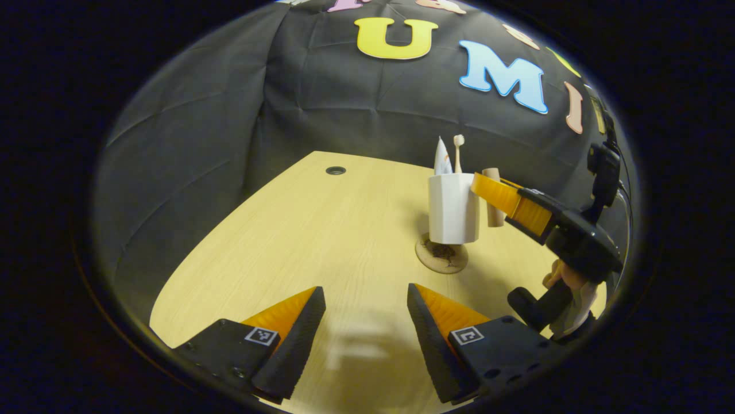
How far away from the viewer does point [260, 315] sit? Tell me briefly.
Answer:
Somewhere near 8.5 centimetres.
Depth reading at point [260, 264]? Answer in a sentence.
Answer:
Its depth is about 24.5 centimetres.
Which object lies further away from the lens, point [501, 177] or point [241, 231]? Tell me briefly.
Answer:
Point [501, 177], by depth.
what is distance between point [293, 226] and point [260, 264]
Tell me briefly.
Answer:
Around 10.9 centimetres.
